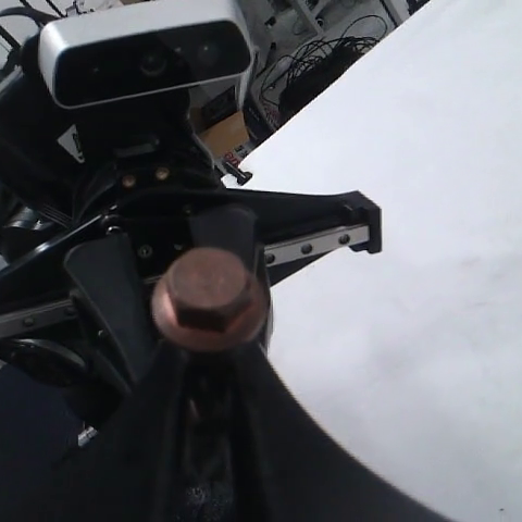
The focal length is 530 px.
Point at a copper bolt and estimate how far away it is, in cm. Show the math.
Location: (210, 307)
Opposite edges: (170, 266), (246, 341)
Span in the image = sqrt((246 - 170)^2 + (341 - 266)^2) = 107 px
Actual span: about 2.0 cm
Depth = focal length * actual span / span in the image = 530 * 2.0 / 107 = 9.9 cm
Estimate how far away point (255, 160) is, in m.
0.706
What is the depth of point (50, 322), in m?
0.185
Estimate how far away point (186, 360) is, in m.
0.107
